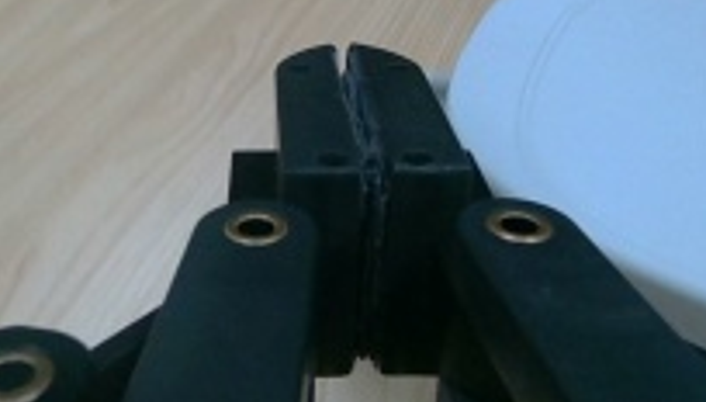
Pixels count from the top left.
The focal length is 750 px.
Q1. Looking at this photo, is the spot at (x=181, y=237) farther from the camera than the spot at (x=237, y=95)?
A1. No

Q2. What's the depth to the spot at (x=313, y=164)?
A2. 8.5 cm

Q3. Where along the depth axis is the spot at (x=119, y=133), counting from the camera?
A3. 27.6 cm

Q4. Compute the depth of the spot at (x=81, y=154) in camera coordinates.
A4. 26.9 cm

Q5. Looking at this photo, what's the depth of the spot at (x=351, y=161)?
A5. 8.6 cm

